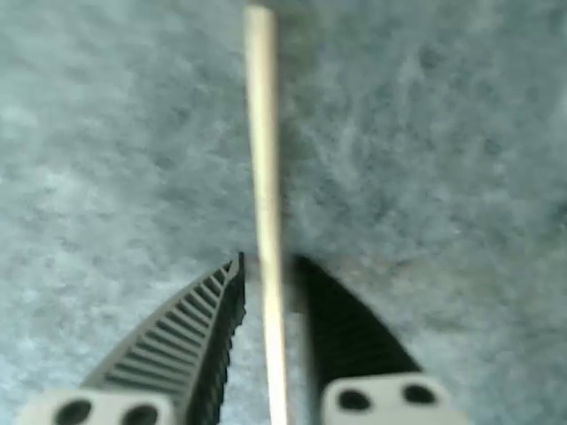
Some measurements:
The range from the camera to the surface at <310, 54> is 11 cm.
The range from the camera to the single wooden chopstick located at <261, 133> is 12 cm.
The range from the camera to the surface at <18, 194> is 13 cm.
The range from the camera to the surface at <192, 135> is 12 cm.
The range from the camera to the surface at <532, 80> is 11 cm.
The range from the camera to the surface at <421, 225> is 13 cm.
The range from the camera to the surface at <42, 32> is 11 cm.
